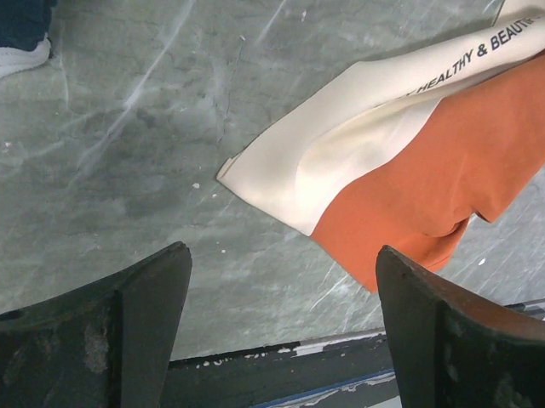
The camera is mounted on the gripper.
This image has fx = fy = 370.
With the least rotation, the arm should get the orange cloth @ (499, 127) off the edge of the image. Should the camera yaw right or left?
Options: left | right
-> left
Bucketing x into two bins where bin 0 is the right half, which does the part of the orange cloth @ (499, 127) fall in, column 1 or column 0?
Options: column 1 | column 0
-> column 0
